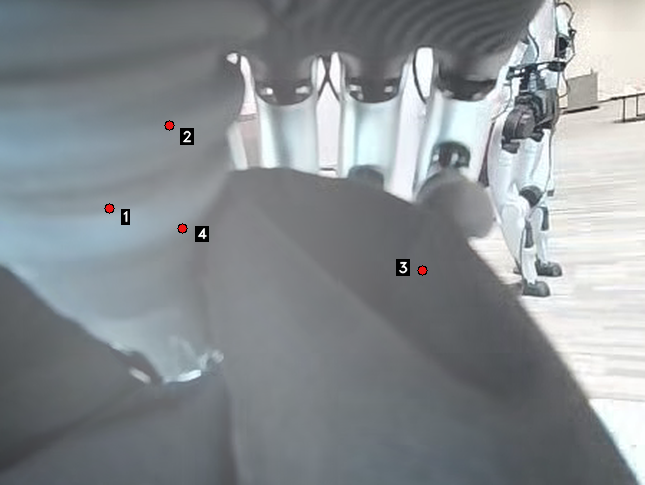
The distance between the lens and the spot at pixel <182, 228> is 7.4 cm.
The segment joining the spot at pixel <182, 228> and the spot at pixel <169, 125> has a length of 1.8 cm.
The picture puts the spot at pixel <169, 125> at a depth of 6.3 cm.
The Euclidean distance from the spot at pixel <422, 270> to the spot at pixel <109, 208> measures 5.3 cm.
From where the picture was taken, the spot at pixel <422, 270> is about 8.2 cm away.
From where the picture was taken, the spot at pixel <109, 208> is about 6.7 cm away.
